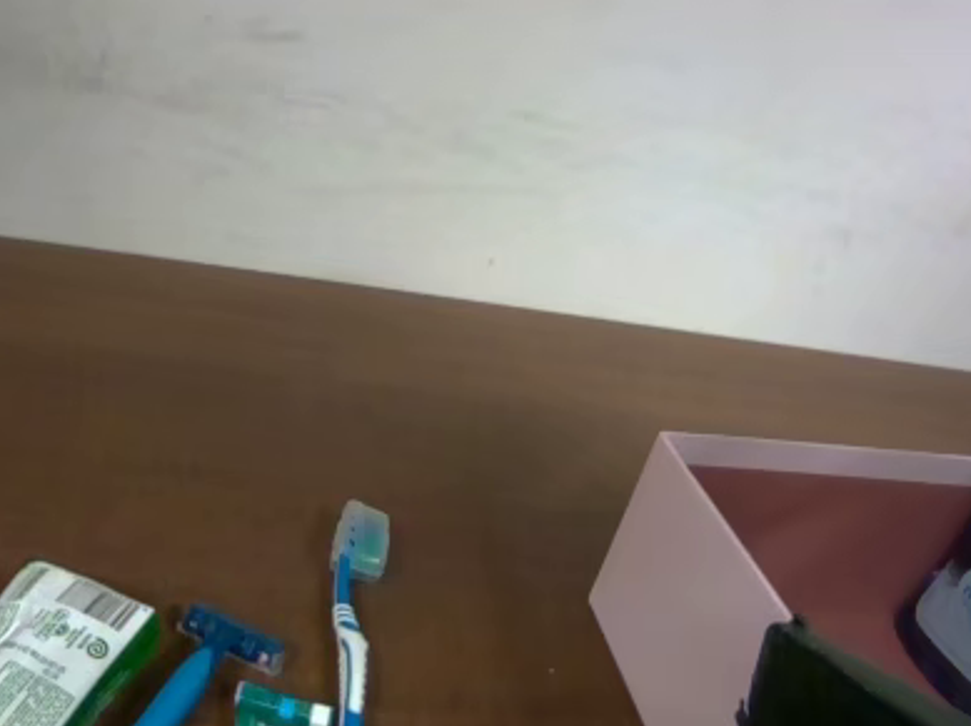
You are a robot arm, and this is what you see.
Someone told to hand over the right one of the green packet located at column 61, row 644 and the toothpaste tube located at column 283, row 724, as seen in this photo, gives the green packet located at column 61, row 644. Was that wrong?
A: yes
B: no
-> A: yes
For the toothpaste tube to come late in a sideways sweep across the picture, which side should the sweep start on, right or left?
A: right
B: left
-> A: right
